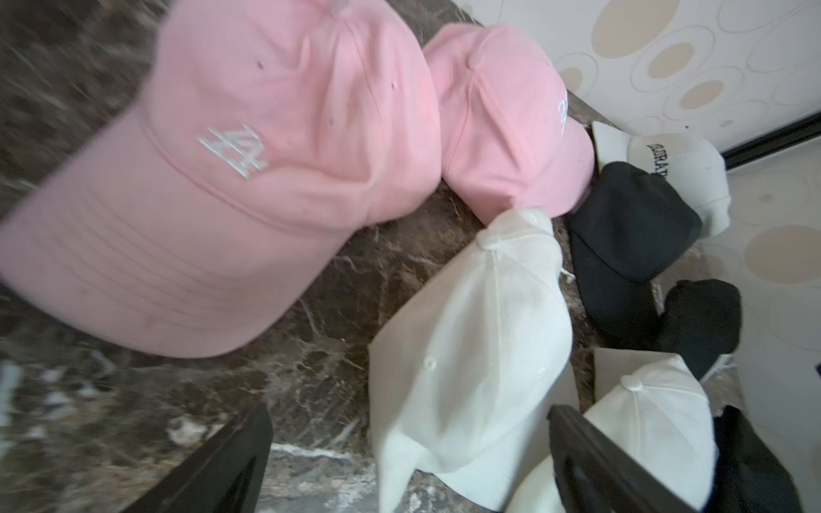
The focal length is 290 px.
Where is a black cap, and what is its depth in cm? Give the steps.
Location: (634, 225)
Edge pixels: (594, 323), (656, 175)
Size in pixels = √((656 - 594)² + (323 - 175)²) = 160 px
Real size ≈ 18.5 cm
Depth = focal length · real size / size in pixels = 290 · 18.5 / 160 = 33.5 cm
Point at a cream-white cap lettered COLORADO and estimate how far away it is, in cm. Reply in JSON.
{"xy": [680, 157], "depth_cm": 42.3}
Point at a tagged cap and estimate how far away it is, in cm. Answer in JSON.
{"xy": [275, 145], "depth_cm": 17.2}
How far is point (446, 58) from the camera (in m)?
0.263
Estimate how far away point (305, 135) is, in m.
0.177
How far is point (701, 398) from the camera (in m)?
0.239
